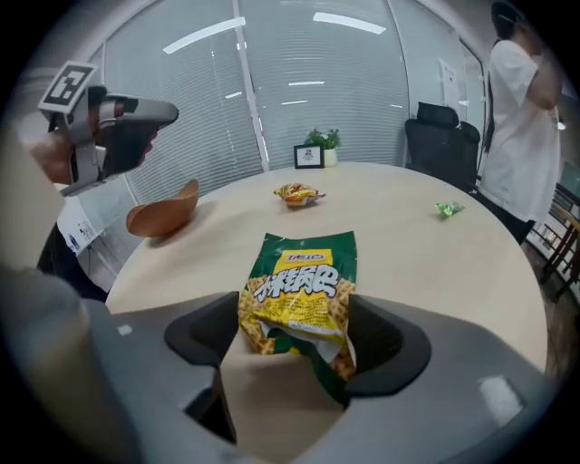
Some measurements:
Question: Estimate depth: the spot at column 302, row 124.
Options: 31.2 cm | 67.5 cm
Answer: 67.5 cm

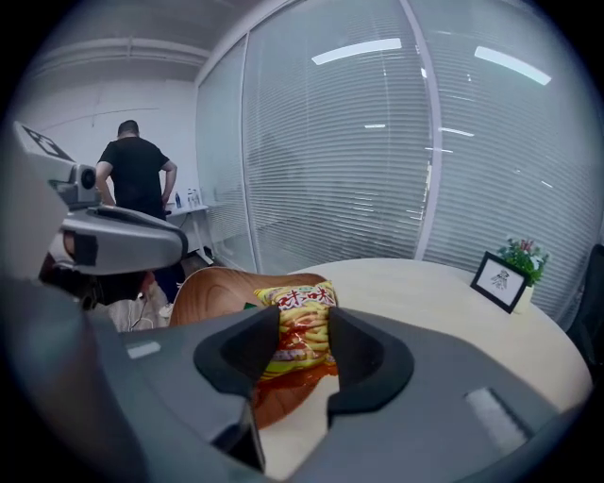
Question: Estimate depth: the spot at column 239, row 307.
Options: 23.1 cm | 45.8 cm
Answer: 23.1 cm

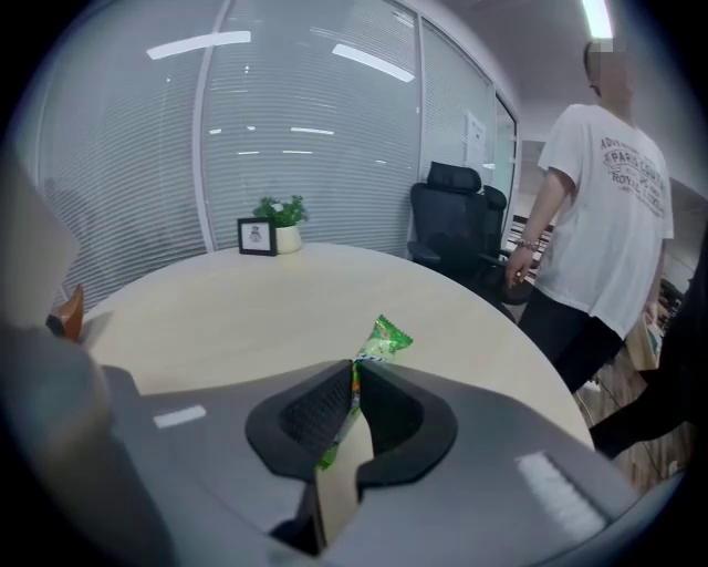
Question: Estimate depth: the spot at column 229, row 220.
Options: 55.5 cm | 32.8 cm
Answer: 55.5 cm

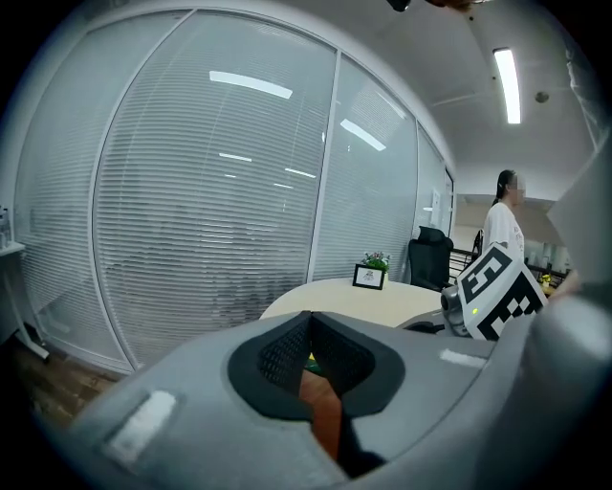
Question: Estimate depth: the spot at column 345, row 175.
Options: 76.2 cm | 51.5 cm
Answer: 76.2 cm

